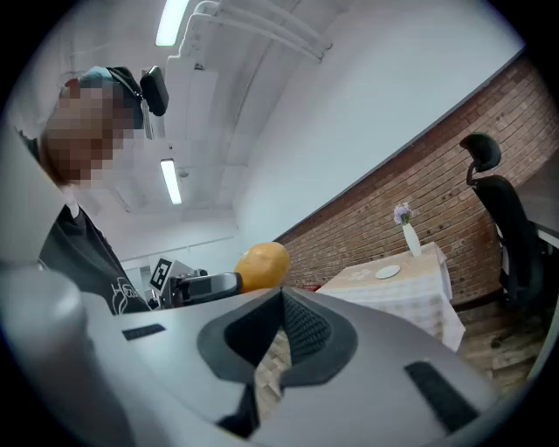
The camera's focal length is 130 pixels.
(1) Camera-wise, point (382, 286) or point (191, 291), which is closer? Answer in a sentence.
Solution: Of point (382, 286) and point (191, 291), nearest the camera position is point (191, 291).
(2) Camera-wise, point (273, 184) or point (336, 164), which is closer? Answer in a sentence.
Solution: Of point (273, 184) and point (336, 164), nearest the camera position is point (336, 164).
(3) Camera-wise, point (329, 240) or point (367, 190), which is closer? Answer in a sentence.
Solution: Of point (329, 240) and point (367, 190), nearest the camera position is point (367, 190).
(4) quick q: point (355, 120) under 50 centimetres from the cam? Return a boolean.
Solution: False
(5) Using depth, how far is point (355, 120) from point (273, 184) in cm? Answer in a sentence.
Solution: The distance from point (355, 120) to point (273, 184) is 137.7 centimetres.
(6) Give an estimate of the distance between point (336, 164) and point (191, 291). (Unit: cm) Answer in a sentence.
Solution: A straight line from point (336, 164) to point (191, 291) would be 133.6 centimetres long.
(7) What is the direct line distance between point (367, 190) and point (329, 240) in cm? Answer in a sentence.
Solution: Measured point to point, point (367, 190) and point (329, 240) are 70.9 centimetres apart.
